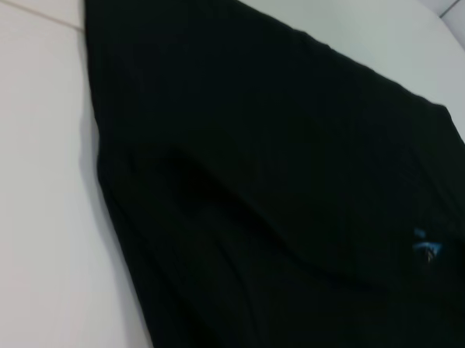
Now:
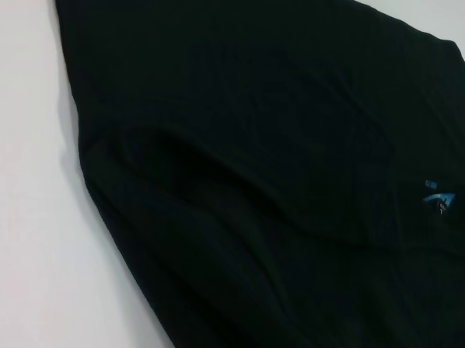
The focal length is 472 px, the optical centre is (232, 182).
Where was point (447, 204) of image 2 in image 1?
[435, 253]
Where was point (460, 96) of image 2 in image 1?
[446, 155]
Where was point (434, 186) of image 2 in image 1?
[422, 234]
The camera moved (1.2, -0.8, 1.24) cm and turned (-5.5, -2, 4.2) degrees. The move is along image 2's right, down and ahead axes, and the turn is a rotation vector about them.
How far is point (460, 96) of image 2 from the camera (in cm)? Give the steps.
Same point in image 1: (446, 155)
Lens distortion: small
Without the rotation = (446, 155) rotated by (5.5, 2, -4.2) degrees = (465, 92)
Parallax in x = 465 - 460 = 5 px, too small to triangulate
Estimated depth ≈ 54.2 cm
